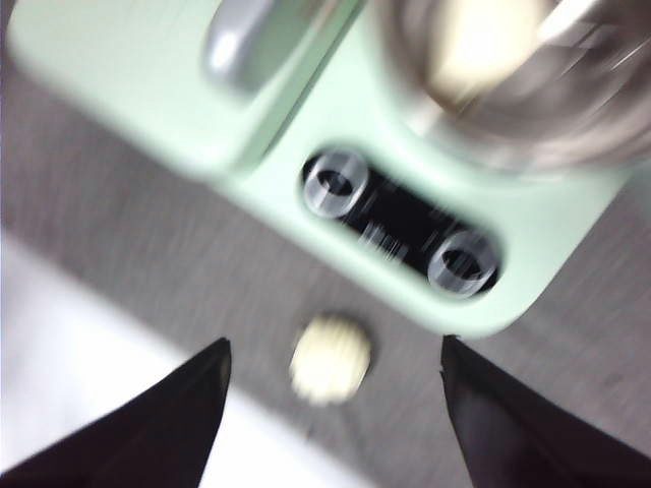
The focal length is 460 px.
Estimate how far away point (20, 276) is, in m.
0.369
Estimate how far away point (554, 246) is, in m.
0.266
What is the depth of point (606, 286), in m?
0.315
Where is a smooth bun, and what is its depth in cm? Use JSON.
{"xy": [478, 42], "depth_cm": 19.7}
